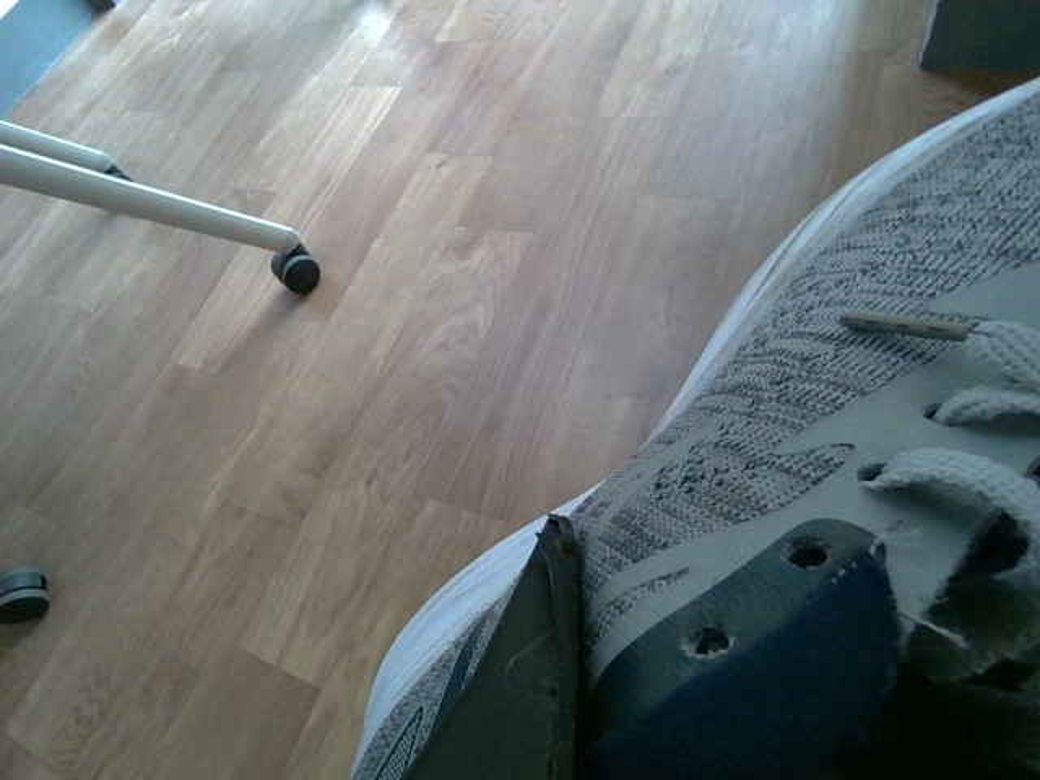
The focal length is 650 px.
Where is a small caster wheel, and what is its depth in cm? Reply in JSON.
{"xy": [23, 585], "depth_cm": 71.0}
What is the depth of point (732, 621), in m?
0.07
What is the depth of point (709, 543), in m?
0.08
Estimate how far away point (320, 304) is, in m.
0.82
